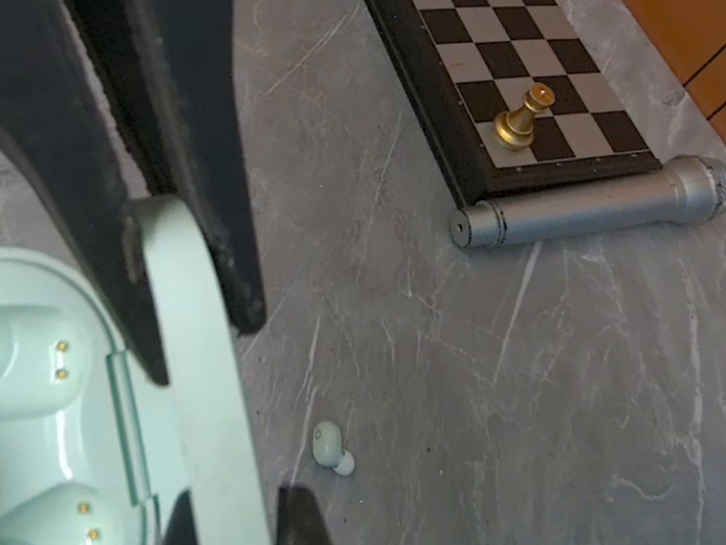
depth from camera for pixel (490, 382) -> Pixel (490, 382) sits about 18.8 in away.
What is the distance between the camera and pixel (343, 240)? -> Looks like 18.9 in.
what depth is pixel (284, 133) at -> About 19.6 in.
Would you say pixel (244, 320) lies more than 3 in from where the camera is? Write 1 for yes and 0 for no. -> 1
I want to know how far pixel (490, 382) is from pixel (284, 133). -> That's roughly 8.0 in.
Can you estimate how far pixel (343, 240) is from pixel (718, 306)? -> Estimated: 11.3 in.
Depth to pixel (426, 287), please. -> Somewhere near 19.2 in.
